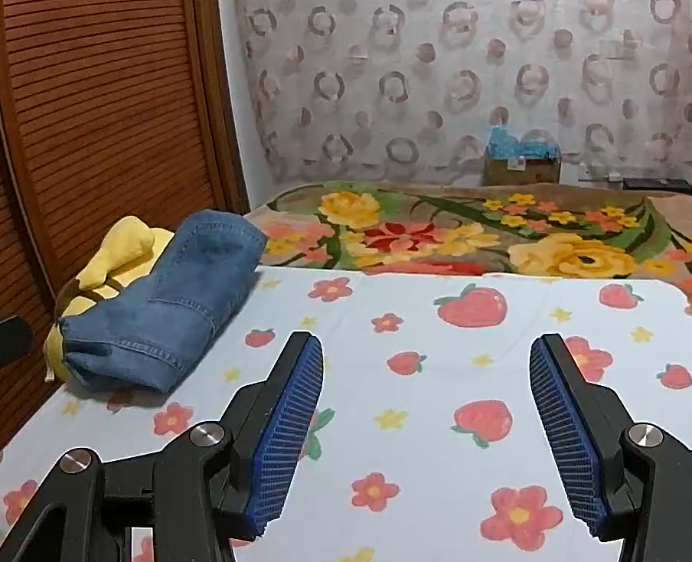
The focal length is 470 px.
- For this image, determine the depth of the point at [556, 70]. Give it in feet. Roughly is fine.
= 6
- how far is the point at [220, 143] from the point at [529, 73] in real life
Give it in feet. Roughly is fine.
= 4
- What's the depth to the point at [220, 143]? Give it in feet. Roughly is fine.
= 4
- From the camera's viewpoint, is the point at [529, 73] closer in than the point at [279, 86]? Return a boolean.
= True
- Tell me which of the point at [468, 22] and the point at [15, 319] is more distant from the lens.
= point at [468, 22]
